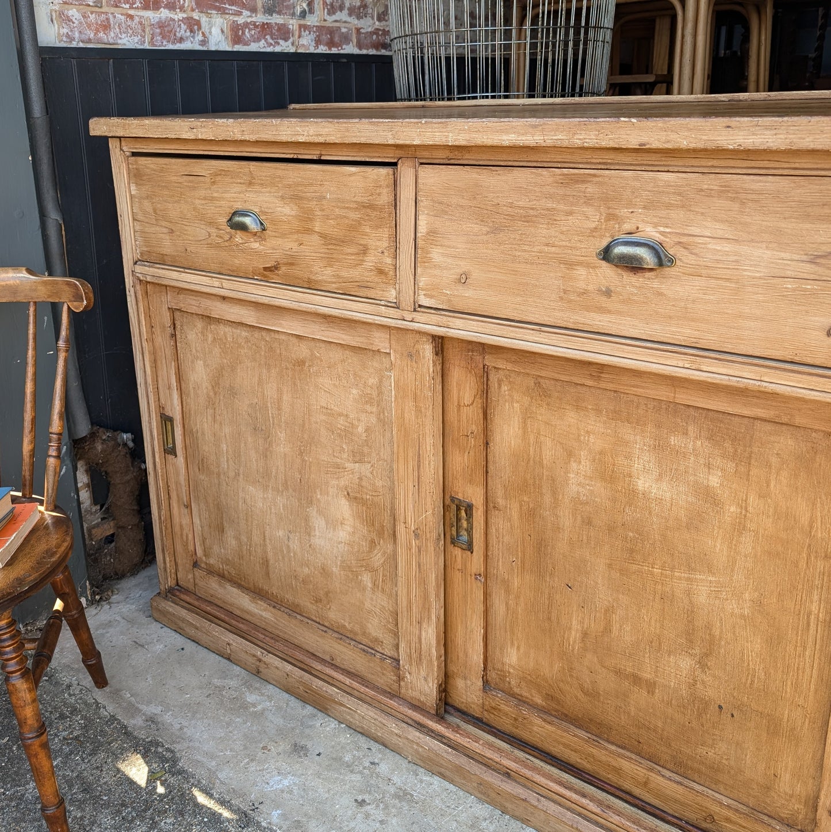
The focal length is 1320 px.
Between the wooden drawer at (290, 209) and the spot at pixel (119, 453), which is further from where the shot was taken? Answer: The spot at pixel (119, 453).
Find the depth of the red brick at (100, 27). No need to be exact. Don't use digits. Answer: Two hundred fifty-eight centimetres.
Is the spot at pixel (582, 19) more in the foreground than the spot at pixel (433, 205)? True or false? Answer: False.
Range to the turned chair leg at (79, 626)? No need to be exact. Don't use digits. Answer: Two hundred forty-four centimetres.
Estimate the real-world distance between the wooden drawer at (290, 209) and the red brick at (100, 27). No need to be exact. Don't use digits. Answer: Seventy centimetres.
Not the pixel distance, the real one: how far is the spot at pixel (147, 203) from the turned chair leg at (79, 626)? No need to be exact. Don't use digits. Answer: Seventy-nine centimetres.
